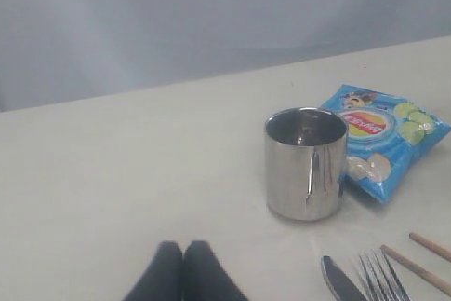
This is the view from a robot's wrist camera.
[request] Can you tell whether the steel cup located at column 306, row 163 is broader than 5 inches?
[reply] no
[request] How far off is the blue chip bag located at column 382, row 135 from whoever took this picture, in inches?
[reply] approximately 15.9 inches
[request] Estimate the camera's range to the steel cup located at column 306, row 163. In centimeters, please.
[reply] approximately 34.2 centimeters
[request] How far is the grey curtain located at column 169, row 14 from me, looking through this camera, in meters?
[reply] approximately 0.887 meters
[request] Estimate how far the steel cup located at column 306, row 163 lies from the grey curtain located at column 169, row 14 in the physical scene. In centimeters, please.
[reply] approximately 62.7 centimeters
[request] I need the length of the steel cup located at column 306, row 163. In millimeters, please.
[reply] approximately 94 millimeters
